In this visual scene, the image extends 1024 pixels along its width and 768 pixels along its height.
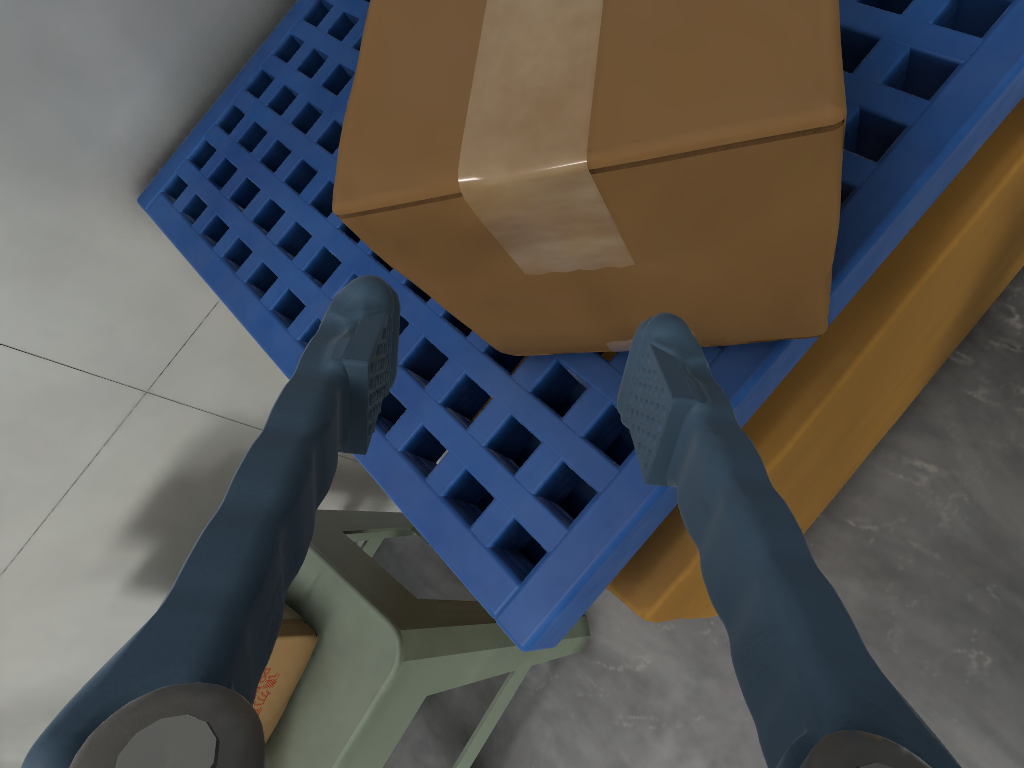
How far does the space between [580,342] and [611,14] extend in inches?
5.87

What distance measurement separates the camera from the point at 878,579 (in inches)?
33.71

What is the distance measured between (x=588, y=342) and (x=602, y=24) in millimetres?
147

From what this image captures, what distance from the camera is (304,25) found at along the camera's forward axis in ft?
1.715

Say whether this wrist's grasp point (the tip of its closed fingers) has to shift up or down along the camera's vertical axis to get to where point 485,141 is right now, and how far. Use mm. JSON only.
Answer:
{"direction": "up", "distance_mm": 66}

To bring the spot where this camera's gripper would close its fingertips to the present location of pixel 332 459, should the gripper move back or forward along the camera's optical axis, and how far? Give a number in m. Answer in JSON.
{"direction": "back", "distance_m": 0.047}

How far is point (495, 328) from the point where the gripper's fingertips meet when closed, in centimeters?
12.8

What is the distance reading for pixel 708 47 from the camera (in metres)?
0.175

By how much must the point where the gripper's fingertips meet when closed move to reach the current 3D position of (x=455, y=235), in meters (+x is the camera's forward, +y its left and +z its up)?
(0.047, 0.020, 0.043)

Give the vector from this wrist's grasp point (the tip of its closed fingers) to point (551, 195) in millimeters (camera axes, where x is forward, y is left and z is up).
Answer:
(18, -12, 49)

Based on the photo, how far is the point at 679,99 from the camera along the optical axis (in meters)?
0.173

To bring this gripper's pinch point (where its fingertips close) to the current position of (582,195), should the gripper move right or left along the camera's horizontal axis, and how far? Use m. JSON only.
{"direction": "right", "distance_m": 0.021}

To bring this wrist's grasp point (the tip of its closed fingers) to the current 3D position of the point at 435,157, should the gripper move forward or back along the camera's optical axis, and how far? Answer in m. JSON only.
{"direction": "forward", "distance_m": 0.027}

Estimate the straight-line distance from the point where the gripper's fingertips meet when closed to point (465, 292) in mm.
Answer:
97

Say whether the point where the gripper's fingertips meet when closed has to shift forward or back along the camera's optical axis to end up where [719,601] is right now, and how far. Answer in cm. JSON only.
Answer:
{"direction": "back", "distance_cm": 6.0}

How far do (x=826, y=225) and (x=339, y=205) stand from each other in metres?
0.158

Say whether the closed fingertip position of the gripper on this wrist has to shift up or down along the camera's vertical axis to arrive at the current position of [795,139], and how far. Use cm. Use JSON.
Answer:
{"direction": "up", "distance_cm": 5.3}

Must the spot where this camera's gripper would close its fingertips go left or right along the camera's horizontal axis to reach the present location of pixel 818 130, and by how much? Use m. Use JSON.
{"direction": "right", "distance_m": 0.076}

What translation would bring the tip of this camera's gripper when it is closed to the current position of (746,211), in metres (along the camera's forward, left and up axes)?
(0.018, -0.071, 0.044)

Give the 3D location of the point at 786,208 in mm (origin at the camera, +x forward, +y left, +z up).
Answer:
(191, -82, 52)
